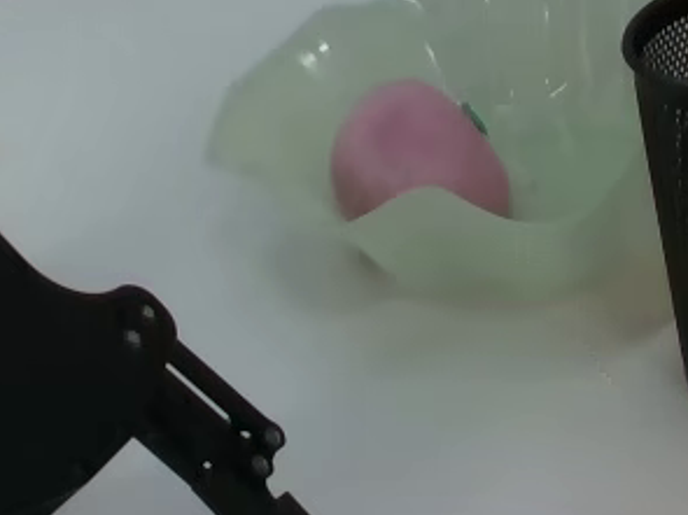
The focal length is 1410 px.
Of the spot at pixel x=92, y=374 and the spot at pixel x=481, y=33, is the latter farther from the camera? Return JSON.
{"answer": true}
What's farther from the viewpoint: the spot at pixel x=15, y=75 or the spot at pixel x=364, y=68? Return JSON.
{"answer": "spot at pixel x=15, y=75"}
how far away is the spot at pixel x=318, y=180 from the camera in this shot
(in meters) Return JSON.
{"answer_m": 0.50}
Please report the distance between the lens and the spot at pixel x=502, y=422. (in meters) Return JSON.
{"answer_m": 0.41}
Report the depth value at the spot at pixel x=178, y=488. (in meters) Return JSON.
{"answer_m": 0.42}
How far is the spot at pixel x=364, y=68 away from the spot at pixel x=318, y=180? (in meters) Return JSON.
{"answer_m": 0.07}
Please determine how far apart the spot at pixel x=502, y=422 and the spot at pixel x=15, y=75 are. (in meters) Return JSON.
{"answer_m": 0.47}
